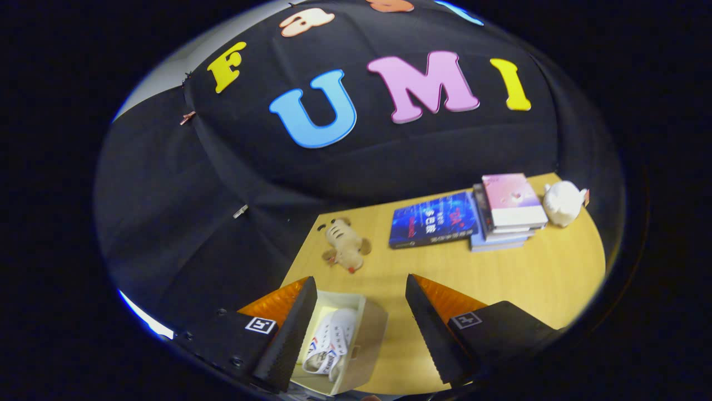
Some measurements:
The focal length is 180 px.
- distance camera the storage box at 374,334
Report lengths in cm. No need to be exact.
- 28 centimetres
- Quick one: depth of the blue book at 434,220 (cm)? No need to be exact.
- 52 centimetres
- Is the table at 501,278 located more distant from the camera compared to the small plush toy at 346,245?
- No
- what is distance of the surface at 286,266 to the camera
Report lengths in cm. No need to be exact.
- 103 centimetres
- Can you see whether the surface at 464,307 or the surface at 275,117 is farther from the camera?
- The surface at 275,117
- How far is the surface at 266,314 from me, looking through this camera (cm)? No need to be exact.
- 8 centimetres
- The surface at 276,92 closer than the surface at 388,328?
- No
